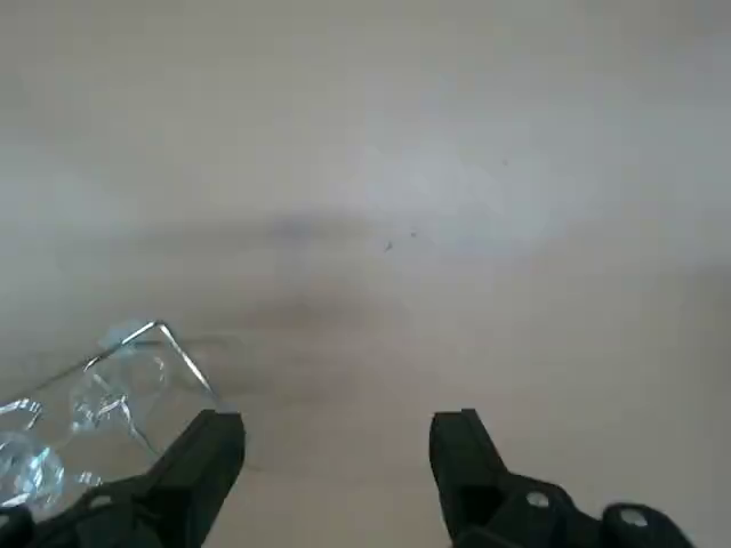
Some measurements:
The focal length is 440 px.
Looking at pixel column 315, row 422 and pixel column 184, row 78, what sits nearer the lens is pixel column 184, row 78.
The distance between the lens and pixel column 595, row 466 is 0.605 m.
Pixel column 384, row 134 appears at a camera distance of 0.524 m.
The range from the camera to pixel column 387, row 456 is 0.594 m.
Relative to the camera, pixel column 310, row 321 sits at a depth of 0.559 m.
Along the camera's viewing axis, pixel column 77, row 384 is 0.560 m out.
